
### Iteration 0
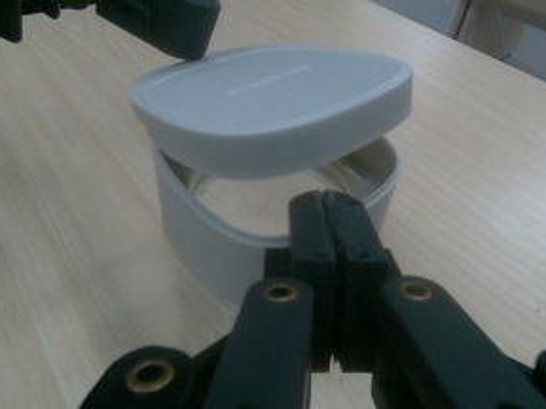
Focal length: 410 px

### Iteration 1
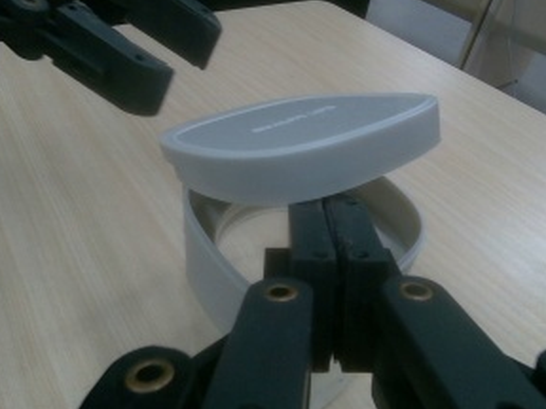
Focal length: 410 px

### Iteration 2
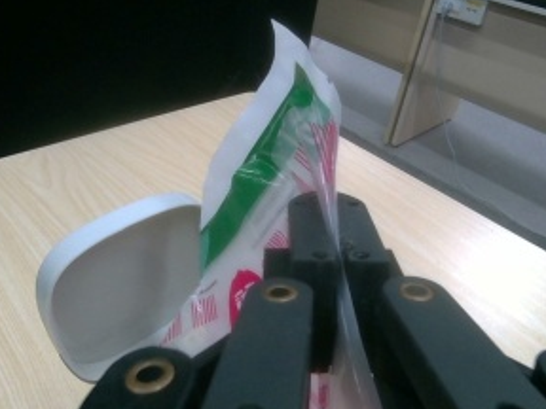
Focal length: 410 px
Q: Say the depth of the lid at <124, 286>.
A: 0.163 m
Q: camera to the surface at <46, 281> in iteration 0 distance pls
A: 0.215 m
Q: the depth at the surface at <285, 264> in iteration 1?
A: 0.085 m
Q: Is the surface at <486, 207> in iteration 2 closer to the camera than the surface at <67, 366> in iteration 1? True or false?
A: False
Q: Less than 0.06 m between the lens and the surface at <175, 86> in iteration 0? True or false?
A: False
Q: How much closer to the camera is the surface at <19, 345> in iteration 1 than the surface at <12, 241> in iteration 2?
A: 0.168 m
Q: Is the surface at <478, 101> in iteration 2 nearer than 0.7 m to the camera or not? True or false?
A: False
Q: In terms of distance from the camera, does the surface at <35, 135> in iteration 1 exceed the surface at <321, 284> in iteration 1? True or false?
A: True
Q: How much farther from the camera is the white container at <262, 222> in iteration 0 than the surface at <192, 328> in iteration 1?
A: 0.037 m
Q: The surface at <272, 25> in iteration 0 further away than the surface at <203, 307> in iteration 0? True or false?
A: True
